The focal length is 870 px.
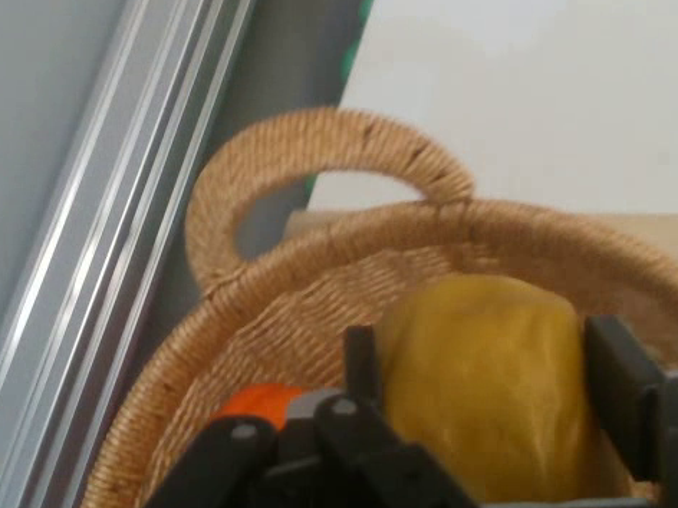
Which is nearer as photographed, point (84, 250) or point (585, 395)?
point (585, 395)

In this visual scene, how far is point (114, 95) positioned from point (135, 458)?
1.006 ft

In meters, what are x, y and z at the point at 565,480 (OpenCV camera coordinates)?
(0.040, 0.040, 0.158)

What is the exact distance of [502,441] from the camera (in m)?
0.16

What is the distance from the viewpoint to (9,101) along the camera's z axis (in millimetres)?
535

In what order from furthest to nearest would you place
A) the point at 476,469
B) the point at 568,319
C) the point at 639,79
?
the point at 639,79
the point at 568,319
the point at 476,469

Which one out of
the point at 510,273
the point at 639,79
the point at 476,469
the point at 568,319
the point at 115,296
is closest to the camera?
the point at 476,469

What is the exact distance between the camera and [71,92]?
57.4 centimetres

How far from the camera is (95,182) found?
1.834ft

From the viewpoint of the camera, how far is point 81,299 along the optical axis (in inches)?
21.31

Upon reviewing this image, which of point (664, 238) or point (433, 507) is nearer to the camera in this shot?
point (433, 507)

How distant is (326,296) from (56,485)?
11.00 inches

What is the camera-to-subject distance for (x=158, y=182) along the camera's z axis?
1.848ft

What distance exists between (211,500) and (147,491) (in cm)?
24.6

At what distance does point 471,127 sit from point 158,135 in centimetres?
23.2

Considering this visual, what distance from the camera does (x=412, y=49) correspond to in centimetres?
44.2

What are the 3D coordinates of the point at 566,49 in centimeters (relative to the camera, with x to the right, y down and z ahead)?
(10.7, -9.7, 40.9)

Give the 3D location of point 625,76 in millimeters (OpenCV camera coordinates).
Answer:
(129, -80, 395)

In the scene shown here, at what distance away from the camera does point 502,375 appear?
0.17m

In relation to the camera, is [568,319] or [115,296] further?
[115,296]

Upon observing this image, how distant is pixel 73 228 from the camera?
55.5 centimetres

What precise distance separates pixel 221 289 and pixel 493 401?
0.18m

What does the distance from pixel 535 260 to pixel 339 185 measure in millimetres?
147
